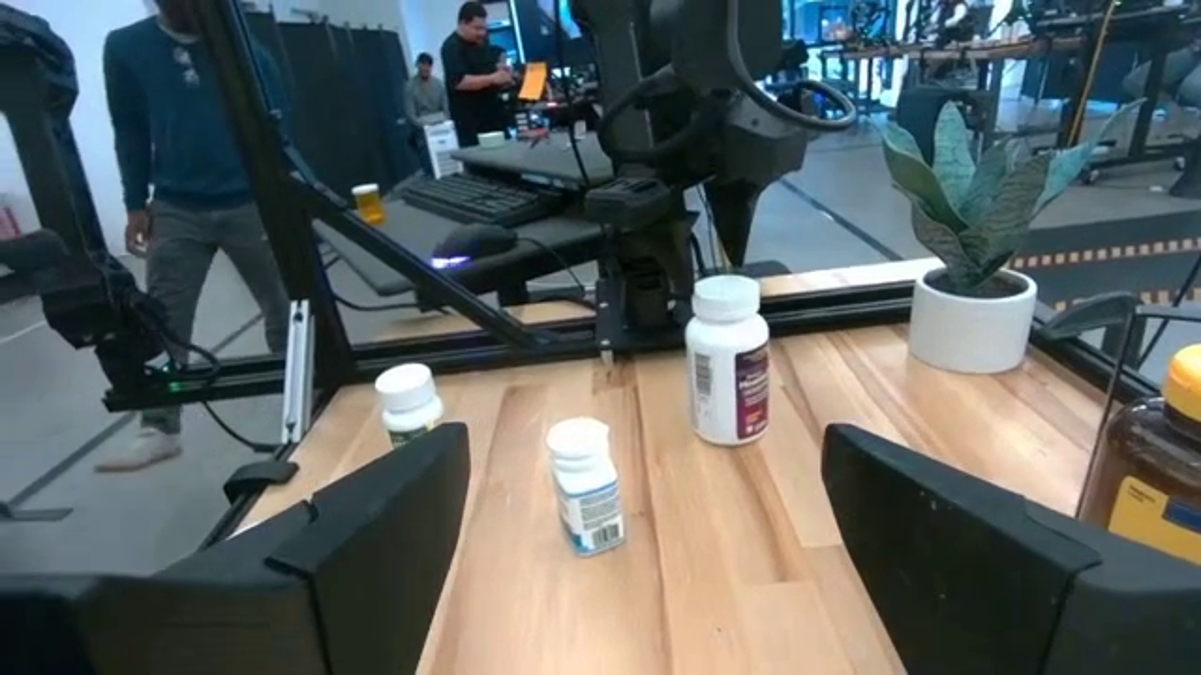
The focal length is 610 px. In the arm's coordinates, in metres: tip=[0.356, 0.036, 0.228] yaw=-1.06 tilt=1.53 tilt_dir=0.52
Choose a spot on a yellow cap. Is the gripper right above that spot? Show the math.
Yellow cap: pixel (1183, 383)
Spot straight below the gripper: below the image
Error right in the image ≈ 0.190 m
Error up in the image ≈ 0.098 m
Image right, in the arm's axes = (cos(yaw), sin(yaw)) = (cos(-1.06), sin(-1.06)) = (0.489, -0.872)
Image up, in the arm's axes = (-sin(yaw), cos(yaw)) = (0.872, 0.489)
Move = error right * image right + error up * image up = 0.190 * (0.489, -0.872) + 0.098 * (0.872, 0.489) = (0.178, -0.118) m
Goal = tip + move = (0.356, 0.036) + (0.178, -0.118) = (0.534, -0.082) m
Length of the move = sqrt(0.178^2 + (-0.118)^2) = 0.214 m
Lined up (within 0.02 m)? 0.214 >= 0.02, so no
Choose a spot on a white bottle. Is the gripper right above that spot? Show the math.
White bottle: pixel (727, 327)
Spot straight below the gripper: below the image
Error right in the image ≈ 0.073 m
Error up in the image ≈ 0.336 m
Image right, in the arm's axes = (cos(yaw), sin(yaw)) = (cos(-1.06), sin(-1.06)) = (0.489, -0.872)
Image up, in the arm's axes = (-sin(yaw), cos(yaw)) = (0.872, 0.489)
Move = error right * image right + error up * image up = 0.073 * (0.489, -0.872) + 0.336 * (0.872, 0.489) = (0.329, 0.101) m
Goal = tip + move = (0.356, 0.036) + (0.329, 0.101) = (0.685, 0.137) m
Length of the move = sqrt(0.329^2 + 0.101^2) = 0.344 m
Lined up (within 0.02 m)? 0.344 >= 0.02, so no
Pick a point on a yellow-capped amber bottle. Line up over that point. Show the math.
Yellow-capped amber bottle: pixel (1140, 499)
Spot straight below the gripper: below the image
Error right in the image ≈ 0.178 m
Error up in the image ≈ 0.088 m
Image right, in the arm's axes = (cos(yaw), sin(yaw)) = (cos(-1.06), sin(-1.06)) = (0.489, -0.872)
Image up, in the arm's axes = (-sin(yaw), cos(yaw)) = (0.872, 0.489)
Move = error right * image right + error up * image up = 0.178 * (0.489, -0.872) + 0.088 * (0.872, 0.489) = (0.164, -0.112) m
Goal = tip + move = (0.356, 0.036) + (0.164, -0.112) = (0.520, -0.076) m
Length of the move = sqrt(0.164^2 + (-0.112)^2) = 0.199 m
Lined up before moving (within 0.02 m)? 0.199 >= 0.02, so no
